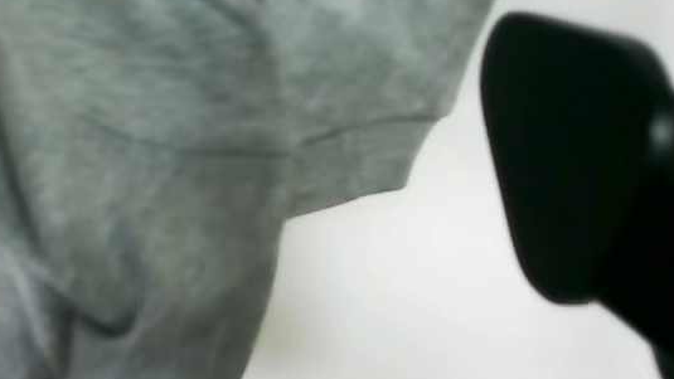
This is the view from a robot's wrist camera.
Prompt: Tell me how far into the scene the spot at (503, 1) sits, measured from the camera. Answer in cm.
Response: Its depth is about 22.9 centimetres.

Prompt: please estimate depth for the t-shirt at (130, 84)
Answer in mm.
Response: About 205 millimetres from the camera.

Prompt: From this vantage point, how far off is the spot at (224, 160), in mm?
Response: Around 210 millimetres.

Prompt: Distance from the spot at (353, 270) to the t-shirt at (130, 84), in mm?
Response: Straight line: 89 millimetres.

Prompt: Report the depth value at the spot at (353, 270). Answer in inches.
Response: Close to 8.7 inches.

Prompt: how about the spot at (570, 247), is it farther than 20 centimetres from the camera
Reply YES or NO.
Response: NO

